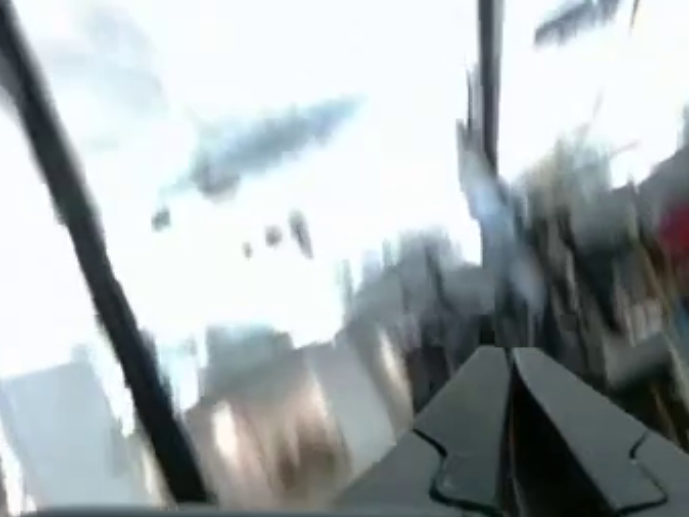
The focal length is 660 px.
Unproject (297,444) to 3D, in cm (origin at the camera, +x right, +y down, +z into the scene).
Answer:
(-32.2, 135.0, 493.8)

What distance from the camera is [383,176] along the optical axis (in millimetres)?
4475

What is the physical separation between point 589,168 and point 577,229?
508 millimetres

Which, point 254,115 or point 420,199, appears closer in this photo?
point 254,115

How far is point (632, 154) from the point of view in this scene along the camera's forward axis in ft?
16.766

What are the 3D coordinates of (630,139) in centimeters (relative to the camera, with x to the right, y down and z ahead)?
(224.1, -93.3, 495.5)

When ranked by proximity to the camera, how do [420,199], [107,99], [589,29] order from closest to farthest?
1. [107,99]
2. [589,29]
3. [420,199]

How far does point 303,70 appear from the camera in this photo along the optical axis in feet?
11.909

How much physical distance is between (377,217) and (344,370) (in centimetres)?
120.4

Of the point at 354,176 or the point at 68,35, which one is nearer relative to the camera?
the point at 68,35

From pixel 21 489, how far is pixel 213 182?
2.043 metres

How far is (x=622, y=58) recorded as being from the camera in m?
4.333

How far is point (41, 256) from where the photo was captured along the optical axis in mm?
3945

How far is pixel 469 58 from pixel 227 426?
3.062 m

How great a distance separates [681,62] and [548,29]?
1213mm

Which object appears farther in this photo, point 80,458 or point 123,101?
point 80,458

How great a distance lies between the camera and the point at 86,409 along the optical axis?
14.201 ft

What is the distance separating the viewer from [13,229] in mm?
3883

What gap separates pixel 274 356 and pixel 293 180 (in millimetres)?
1461

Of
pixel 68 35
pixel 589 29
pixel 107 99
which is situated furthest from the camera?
pixel 589 29

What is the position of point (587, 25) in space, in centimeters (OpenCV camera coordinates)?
(153.9, -148.0, 403.8)

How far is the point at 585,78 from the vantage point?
4380 millimetres

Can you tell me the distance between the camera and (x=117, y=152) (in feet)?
12.359
